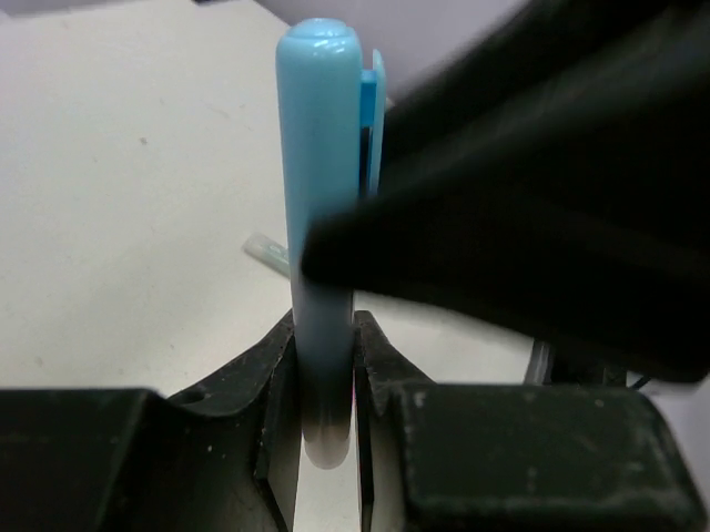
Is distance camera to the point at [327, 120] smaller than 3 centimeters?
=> No
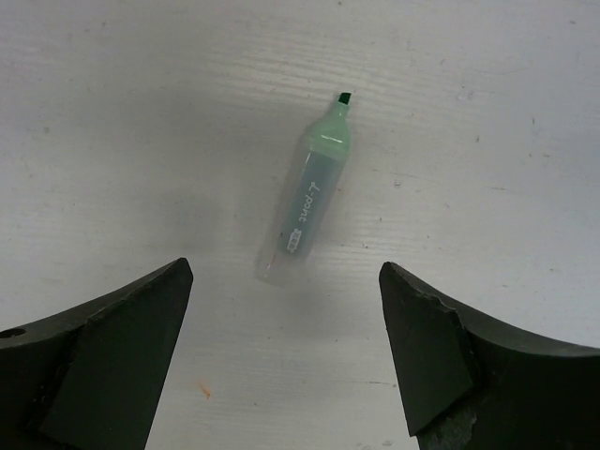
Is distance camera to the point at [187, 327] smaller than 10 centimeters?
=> No
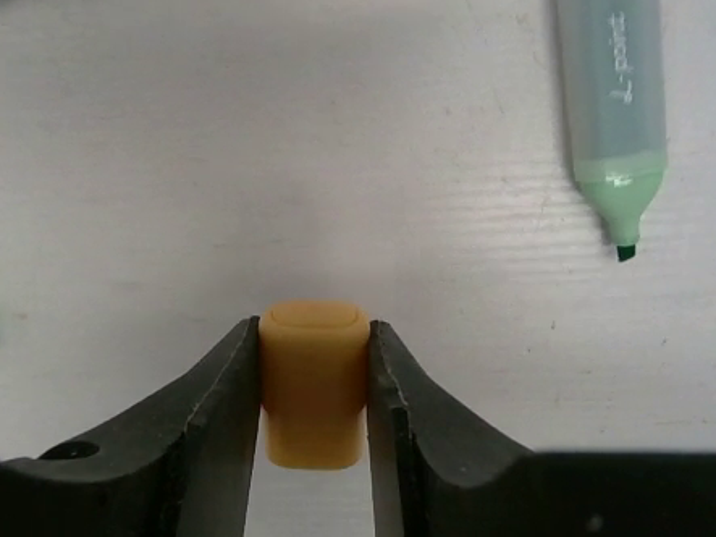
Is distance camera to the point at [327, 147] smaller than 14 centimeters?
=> No
